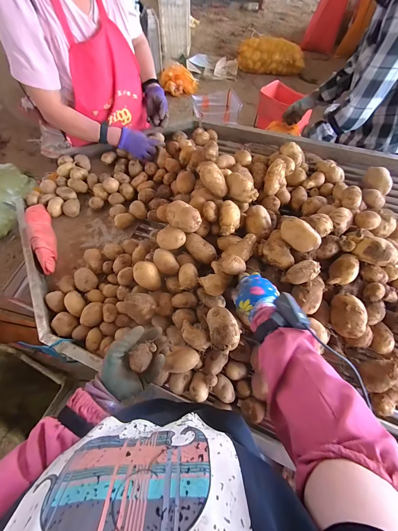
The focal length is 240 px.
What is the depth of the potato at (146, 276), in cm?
65.6
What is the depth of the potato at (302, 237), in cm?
58.4
